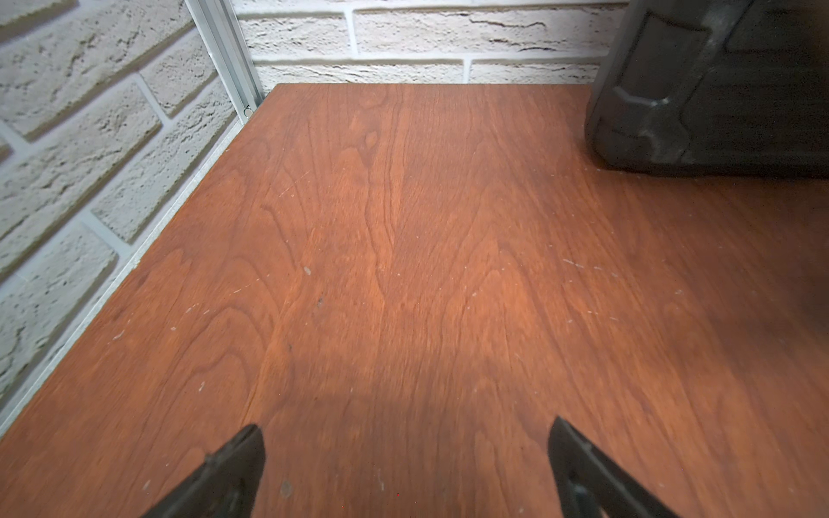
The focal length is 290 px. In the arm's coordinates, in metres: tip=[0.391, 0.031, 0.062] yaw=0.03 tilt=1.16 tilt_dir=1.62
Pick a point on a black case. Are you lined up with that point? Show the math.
Black case: at (709, 99)
Where the gripper would land, going straight down: (413, 458)
Offset right in the picture ≈ 0.187 m
Offset up in the picture ≈ 0.166 m
Picture right, in the arm's axes = (cos(yaw), sin(yaw)) = (cos(0.03), sin(0.03)) = (1.000, 0.030)
Picture up, in the arm's axes = (-sin(yaw), cos(yaw)) = (-0.030, 1.000)
Move = offset right × picture right + offset up × picture up = 0.187 × (1.000, 0.030) + 0.166 × (-0.030, 1.000) = (0.182, 0.172) m
Goal = tip + move = (0.391, 0.031) + (0.182, 0.172) = (0.573, 0.203) m
Distance to move = √(0.182² + 0.172²) = 0.250 m
Lined up (within 0.02 m)? 0.250 ≥ 0.02, so no
